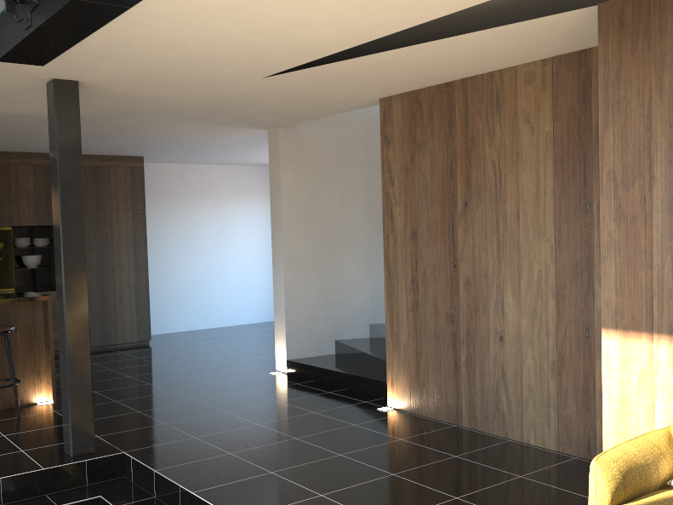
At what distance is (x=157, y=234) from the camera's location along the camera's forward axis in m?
11.9

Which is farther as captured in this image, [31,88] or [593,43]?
[31,88]

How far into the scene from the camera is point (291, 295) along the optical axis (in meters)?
8.33

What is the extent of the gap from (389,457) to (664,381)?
6.92 ft

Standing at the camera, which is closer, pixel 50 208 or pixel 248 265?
pixel 50 208

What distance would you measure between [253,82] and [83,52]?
4.60 feet

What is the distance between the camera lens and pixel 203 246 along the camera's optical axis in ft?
40.6

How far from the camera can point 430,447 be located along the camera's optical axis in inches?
212

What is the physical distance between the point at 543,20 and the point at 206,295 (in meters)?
9.09

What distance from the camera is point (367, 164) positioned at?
8623 mm

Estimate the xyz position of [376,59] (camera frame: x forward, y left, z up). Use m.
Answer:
(5.01, -0.26, 1.28)

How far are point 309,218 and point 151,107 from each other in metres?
2.37

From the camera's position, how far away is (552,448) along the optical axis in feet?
17.1

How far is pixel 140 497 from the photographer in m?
5.06

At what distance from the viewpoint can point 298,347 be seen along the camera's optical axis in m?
8.38

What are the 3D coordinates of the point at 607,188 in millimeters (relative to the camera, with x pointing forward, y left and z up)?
(3861, -1392, 327)

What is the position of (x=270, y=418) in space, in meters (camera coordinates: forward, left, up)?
(6.35, 0.55, -1.40)

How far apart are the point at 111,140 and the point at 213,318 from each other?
4325mm

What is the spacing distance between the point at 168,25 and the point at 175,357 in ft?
20.5

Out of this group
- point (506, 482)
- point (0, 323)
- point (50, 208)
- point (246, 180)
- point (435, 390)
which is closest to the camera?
point (506, 482)

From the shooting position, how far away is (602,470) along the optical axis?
286 cm

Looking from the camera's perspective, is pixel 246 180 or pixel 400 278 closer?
pixel 400 278

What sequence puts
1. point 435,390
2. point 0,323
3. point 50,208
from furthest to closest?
point 50,208 > point 0,323 > point 435,390
